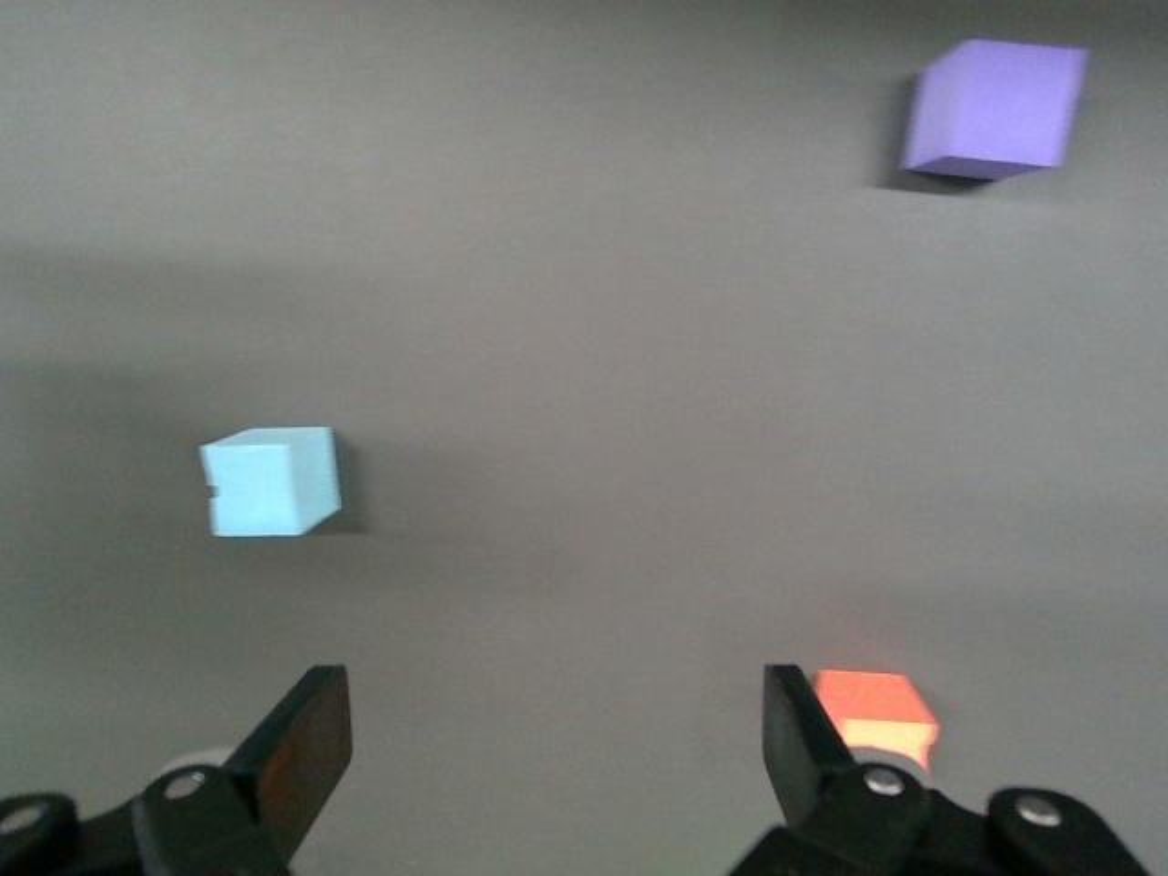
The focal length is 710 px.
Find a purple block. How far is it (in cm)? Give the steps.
Position in the image: (995, 101)
Endpoints: (915, 100), (1072, 118)
Apparent size = √((1072 - 915)² + (118 - 100)²) = 158 px
True size ≈ 8.5 cm
Distance = focal length · true size / apparent size = 710 · 8.5 / 158 = 38.2 cm
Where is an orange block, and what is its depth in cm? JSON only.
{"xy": [878, 710], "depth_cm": 48.0}
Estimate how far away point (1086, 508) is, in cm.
49.1
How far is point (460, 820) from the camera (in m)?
0.571
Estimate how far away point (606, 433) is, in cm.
49.4
